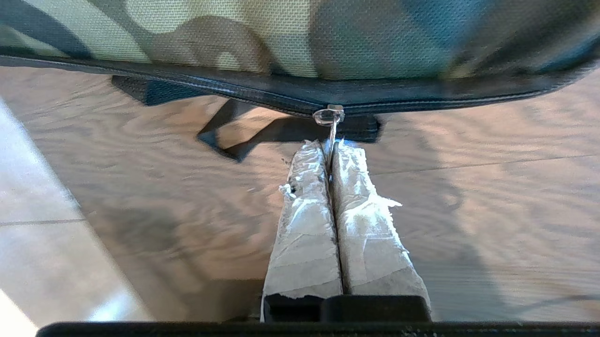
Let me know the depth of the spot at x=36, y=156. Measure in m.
I'd estimate 0.446 meters.
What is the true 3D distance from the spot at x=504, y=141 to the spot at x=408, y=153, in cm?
They're about 8.1 centimeters apart.
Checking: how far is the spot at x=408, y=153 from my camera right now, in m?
Around 0.292 meters.
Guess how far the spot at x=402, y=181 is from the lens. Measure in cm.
30.9 centimeters, roughly.
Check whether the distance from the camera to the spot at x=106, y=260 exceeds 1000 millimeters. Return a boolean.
false
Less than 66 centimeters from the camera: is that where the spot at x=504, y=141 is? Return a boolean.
true
